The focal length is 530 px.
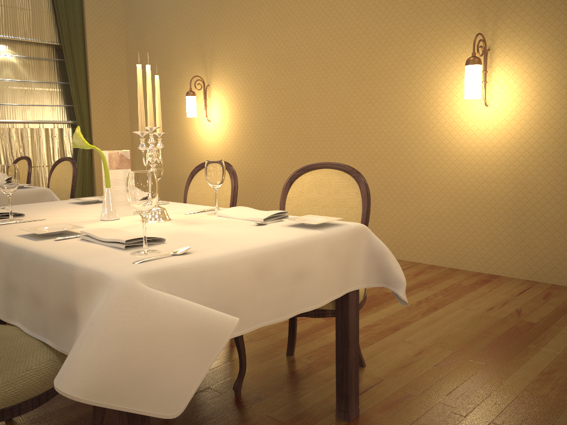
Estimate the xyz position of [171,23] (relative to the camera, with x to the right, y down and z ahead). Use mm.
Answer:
(-1356, -2305, 6440)

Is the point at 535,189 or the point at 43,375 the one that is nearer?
the point at 43,375

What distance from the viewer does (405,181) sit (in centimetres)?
452

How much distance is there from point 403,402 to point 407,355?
1.57 ft

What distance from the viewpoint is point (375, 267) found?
1.98 meters

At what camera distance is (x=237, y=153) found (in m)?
5.91

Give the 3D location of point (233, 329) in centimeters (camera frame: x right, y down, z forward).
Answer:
(-12, 28, 127)

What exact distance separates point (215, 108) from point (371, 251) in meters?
4.46

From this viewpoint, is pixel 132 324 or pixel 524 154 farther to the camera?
pixel 524 154

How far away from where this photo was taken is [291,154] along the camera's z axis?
5.37m

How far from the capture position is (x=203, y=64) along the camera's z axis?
6.14 metres

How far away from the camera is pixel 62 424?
6.66ft

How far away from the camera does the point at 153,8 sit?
6653 mm

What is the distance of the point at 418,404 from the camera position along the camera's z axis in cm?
214

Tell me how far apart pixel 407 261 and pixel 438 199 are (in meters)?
0.61

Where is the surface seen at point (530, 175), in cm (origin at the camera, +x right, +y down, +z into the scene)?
(177, -27, 384)

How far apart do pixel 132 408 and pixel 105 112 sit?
6.44 metres

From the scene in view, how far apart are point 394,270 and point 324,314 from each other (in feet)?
1.02

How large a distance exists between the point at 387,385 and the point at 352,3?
3520 mm

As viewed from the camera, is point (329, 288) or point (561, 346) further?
point (561, 346)

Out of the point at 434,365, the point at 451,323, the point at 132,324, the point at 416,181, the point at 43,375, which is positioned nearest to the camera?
the point at 132,324

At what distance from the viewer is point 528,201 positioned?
3865 mm

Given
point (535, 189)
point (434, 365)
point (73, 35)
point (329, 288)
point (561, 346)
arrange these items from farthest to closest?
point (73, 35) → point (535, 189) → point (561, 346) → point (434, 365) → point (329, 288)
